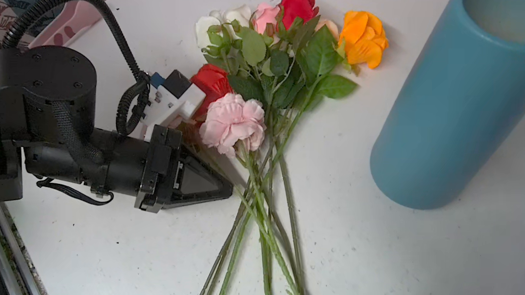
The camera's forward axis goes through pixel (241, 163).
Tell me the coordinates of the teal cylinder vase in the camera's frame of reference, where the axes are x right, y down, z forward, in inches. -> (7.3, -3.6, 8.8)
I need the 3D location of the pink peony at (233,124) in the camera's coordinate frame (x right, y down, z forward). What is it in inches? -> (-0.4, -1.7, 14.7)
